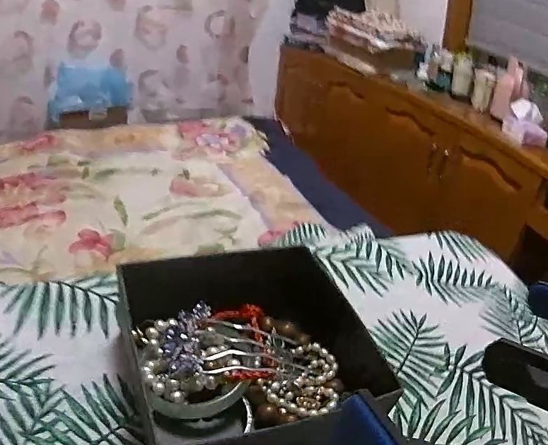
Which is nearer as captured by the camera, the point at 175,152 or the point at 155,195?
the point at 155,195

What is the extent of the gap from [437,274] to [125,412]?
31.4cm

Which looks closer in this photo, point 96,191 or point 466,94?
point 96,191

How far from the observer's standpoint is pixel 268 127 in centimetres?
152.3

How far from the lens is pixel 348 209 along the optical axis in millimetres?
1138

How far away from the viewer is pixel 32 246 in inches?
30.14

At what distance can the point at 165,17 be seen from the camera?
1.846 meters

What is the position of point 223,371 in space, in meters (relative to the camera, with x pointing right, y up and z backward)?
(-0.026, -0.083, -0.231)

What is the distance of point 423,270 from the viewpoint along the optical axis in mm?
409

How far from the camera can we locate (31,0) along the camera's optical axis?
1.512m

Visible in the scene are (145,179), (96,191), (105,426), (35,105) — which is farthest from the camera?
(35,105)

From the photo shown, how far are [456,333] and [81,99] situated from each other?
1.855 metres

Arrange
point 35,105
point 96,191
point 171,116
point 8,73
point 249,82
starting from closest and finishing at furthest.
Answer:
point 96,191
point 8,73
point 35,105
point 171,116
point 249,82

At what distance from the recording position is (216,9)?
1917mm

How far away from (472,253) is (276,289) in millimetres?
277

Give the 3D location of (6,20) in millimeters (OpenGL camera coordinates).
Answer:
(-1087, 935, -1493)

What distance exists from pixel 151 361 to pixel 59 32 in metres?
1.908

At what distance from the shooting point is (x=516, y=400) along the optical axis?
11.25 inches

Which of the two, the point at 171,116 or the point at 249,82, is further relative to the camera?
the point at 249,82

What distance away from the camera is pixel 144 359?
24.2cm

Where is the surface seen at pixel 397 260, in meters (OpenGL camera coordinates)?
(0.121, -0.034, -0.412)

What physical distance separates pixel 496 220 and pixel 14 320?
1345mm

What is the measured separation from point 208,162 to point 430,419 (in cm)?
107.3
